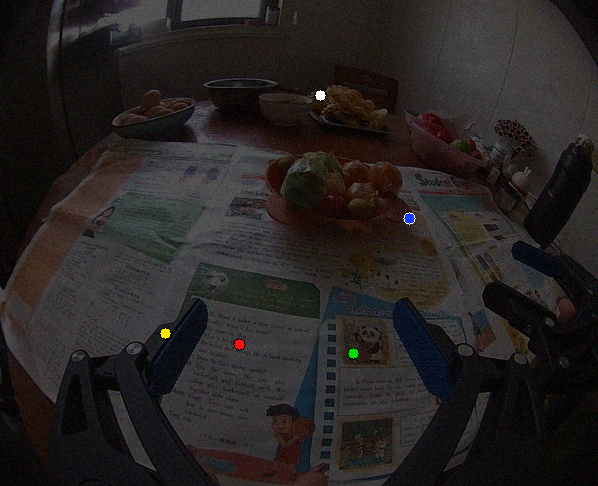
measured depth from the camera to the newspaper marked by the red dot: 6 inches
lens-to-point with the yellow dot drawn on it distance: 3 inches
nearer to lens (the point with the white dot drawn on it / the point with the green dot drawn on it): the point with the green dot drawn on it
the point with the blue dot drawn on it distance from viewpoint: 9 inches
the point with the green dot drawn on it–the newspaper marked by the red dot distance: 3 inches
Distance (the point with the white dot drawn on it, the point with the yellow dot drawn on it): 27 inches
